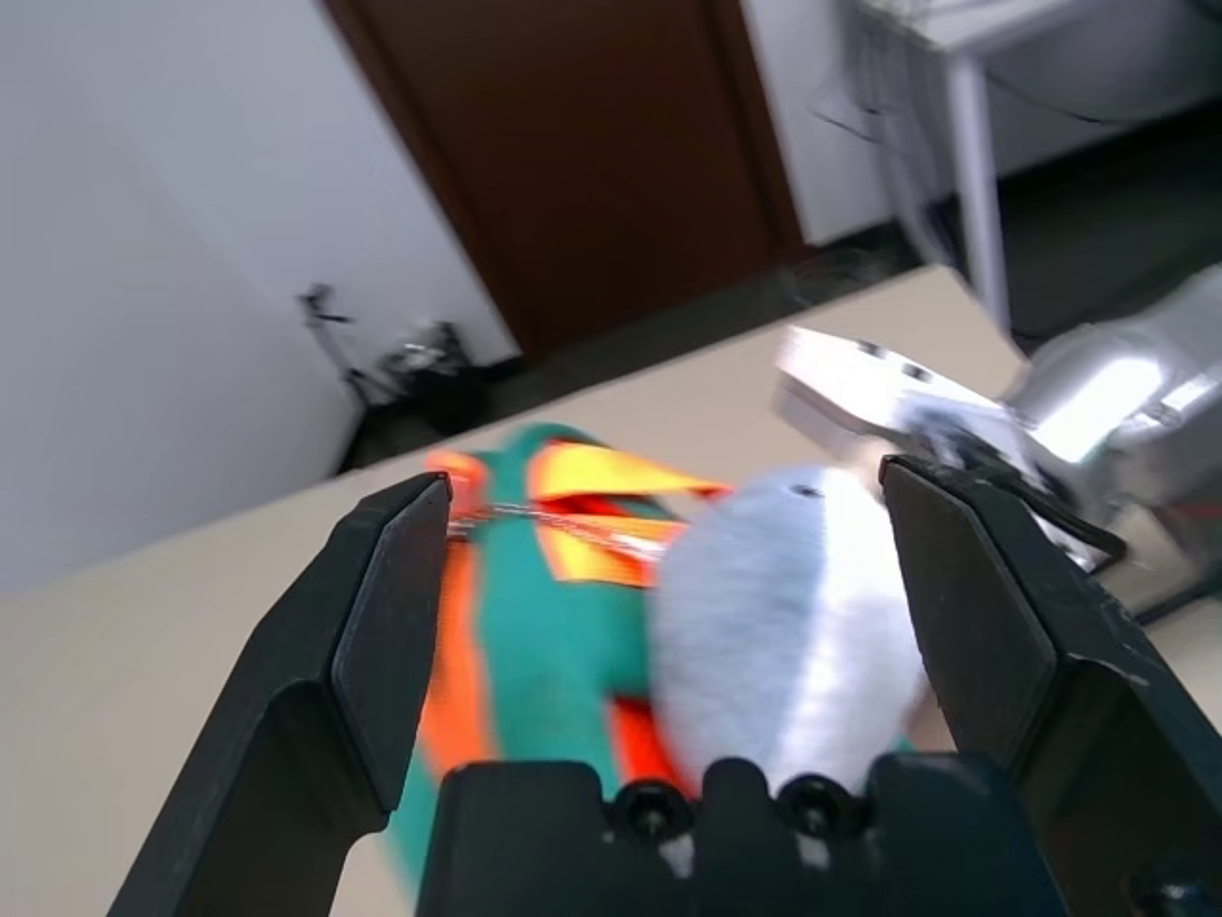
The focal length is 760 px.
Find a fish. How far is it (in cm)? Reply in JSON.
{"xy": [800, 614], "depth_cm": 16.0}
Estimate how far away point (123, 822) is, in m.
0.511
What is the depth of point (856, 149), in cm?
205.8
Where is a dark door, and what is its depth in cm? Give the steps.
Pixel: (573, 155)
Endpoints: (428, 182), (753, 59)
Size in the image = √((753 − 428)² + (182 − 59)²) = 347 px
True size ≈ 91.5 cm
Depth = focal length × true size / size in the image = 760 × 91.5 / 347 = 200.4 cm
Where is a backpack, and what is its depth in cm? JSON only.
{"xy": [526, 648], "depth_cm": 18.2}
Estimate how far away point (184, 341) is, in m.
1.898
